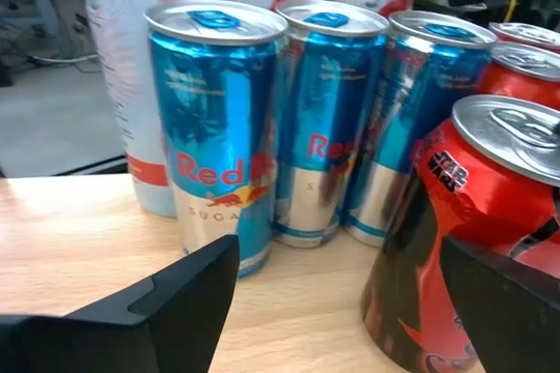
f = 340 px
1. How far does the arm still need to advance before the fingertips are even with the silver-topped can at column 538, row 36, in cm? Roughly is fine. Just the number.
16
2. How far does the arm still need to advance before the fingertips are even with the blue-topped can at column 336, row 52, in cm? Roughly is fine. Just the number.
5
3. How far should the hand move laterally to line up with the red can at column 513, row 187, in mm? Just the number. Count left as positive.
-49
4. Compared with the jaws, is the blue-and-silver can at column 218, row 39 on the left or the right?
left
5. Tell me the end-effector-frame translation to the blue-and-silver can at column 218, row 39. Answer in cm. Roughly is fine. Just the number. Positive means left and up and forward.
[4, 6, 2]
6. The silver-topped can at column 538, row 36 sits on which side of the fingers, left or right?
right
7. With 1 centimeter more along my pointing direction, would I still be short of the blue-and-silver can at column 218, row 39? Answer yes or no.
yes
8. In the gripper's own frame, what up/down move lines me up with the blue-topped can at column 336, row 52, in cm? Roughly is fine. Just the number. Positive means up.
6
